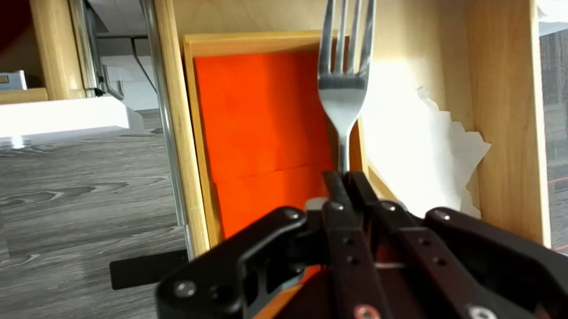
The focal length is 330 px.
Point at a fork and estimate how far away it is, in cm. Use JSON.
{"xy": [342, 84], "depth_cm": 17.3}
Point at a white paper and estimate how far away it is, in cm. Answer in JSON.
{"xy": [424, 154], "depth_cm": 39.9}
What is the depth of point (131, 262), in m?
0.968
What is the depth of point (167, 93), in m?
0.255
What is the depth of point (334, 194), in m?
0.141
